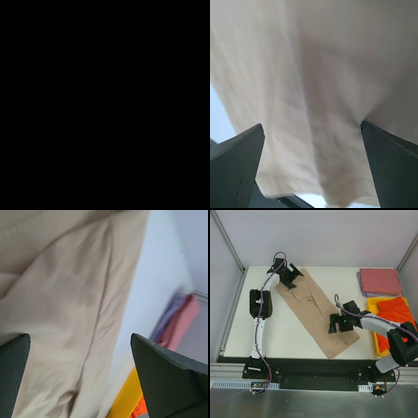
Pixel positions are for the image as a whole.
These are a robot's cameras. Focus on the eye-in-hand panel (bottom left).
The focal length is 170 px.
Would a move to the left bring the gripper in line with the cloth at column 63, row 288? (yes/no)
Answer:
yes
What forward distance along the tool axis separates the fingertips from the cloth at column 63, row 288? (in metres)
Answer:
around 0.041 m
